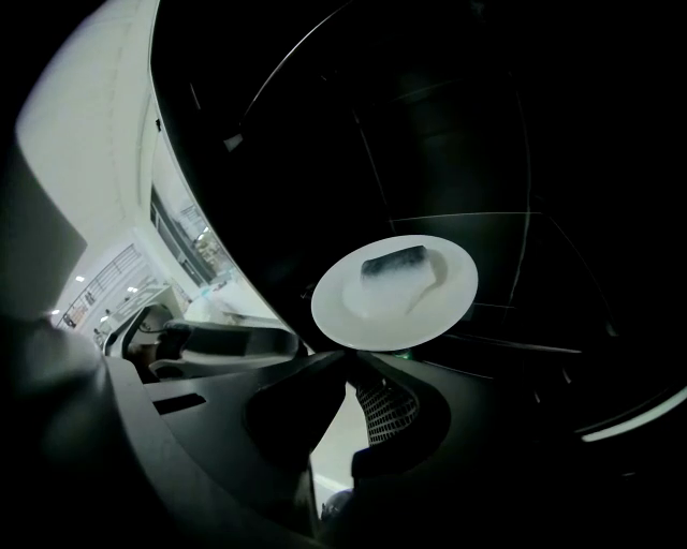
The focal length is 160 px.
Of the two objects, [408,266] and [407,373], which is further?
[408,266]

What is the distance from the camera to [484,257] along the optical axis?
0.274m

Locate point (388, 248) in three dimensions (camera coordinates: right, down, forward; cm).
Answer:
(4.3, -3.1, 18.3)

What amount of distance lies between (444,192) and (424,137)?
0.105m

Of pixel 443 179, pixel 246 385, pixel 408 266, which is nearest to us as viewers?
pixel 246 385

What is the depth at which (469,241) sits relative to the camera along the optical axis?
0.273m

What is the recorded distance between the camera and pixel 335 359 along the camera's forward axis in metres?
0.091

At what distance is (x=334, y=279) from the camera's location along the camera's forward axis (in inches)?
6.61

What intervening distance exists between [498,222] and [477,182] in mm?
81

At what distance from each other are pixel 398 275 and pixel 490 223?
0.819 ft

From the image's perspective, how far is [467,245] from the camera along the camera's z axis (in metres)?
0.280

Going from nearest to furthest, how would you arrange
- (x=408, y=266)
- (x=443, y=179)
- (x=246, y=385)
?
(x=246, y=385), (x=408, y=266), (x=443, y=179)

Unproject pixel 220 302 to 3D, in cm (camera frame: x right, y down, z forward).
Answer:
(-149.1, 31.9, 155.2)

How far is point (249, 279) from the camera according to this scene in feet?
0.529

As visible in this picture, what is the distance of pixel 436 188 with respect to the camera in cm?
26.0

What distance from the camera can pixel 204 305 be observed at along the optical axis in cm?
137.6

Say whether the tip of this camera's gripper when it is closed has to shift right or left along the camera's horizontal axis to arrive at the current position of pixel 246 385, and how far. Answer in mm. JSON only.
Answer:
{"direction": "left", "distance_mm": 33}

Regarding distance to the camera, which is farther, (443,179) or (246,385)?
(443,179)

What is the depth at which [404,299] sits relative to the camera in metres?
0.131

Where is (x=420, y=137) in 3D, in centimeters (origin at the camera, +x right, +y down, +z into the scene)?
(12.1, -24.1, 22.1)

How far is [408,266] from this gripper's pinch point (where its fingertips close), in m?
0.089

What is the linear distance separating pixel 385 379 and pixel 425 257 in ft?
0.348

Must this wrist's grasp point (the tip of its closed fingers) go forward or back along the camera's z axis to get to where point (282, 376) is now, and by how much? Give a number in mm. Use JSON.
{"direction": "back", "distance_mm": 47}

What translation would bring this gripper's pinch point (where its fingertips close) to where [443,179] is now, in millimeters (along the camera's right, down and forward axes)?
(173, -224, 137)
